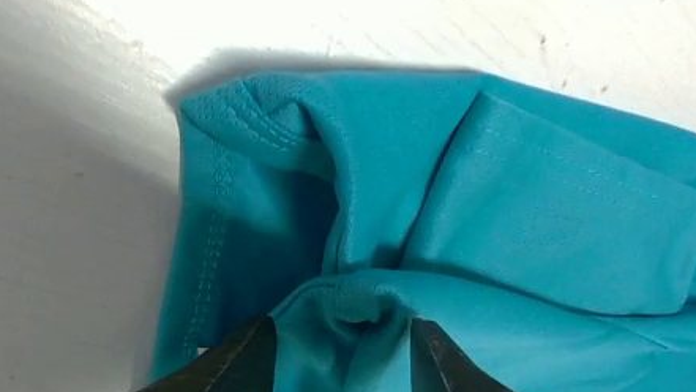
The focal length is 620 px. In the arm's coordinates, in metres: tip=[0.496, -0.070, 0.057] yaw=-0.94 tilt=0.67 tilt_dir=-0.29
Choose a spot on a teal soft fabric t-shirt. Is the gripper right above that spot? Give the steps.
Teal soft fabric t-shirt: at (638, 274)
Going straight down, the gripper lands at: (318, 312)
Gap right in the picture ≈ 0.142 m
Gap up in the picture ≈ -0.032 m, ignoring height (the point only appears above the landing spot because of the viewpoint)
Picture right, in the arm's axes = (cos(yaw), sin(yaw)) = (cos(-0.94), sin(-0.94)) = (0.590, -0.808)
Picture up, in the arm's axes = (-sin(yaw), cos(yaw)) = (0.808, 0.590)
Move = gap right × picture right + gap up × picture up = 0.142 × (0.590, -0.808) + (-0.032) × (0.808, 0.590) = (0.058, -0.134) m
New position = tip + move = (0.496, -0.070) + (0.058, -0.134) = (0.554, -0.204) m
Distance to move = √(0.058² + (-0.134)²) = 0.146 m
Lined up (within 0.02 m)? 0.146 ≥ 0.02, so no
